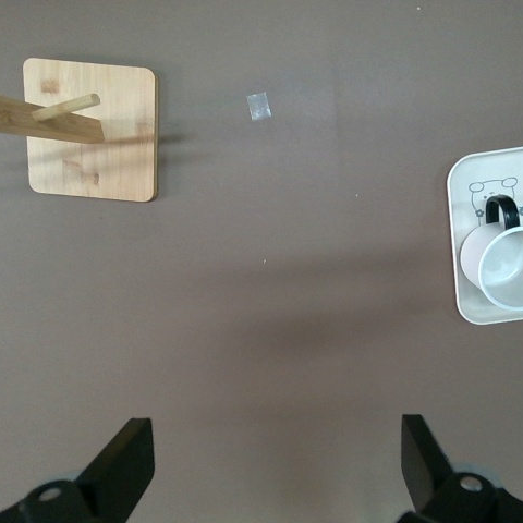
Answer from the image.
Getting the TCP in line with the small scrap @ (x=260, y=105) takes 45 millimetres left and 226 millimetres up.
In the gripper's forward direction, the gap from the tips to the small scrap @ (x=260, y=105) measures 367 millimetres.
